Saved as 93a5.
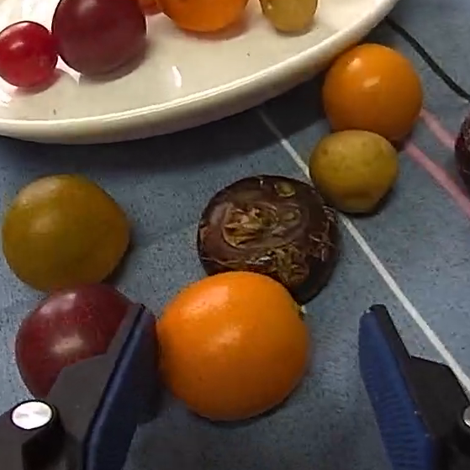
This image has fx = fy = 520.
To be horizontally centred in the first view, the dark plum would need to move right.
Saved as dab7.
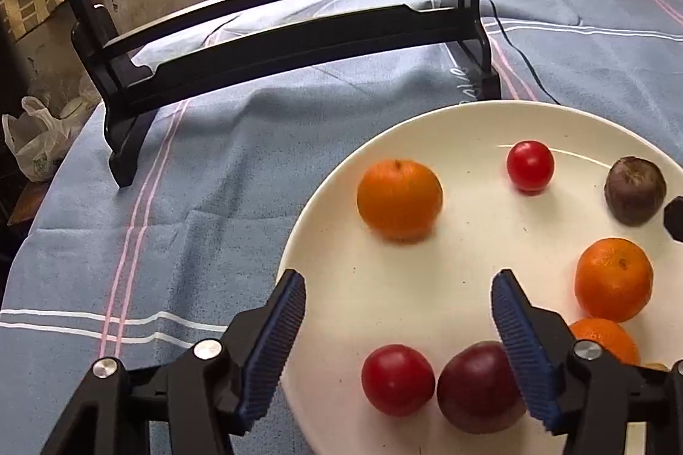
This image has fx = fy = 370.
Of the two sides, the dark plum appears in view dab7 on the right.
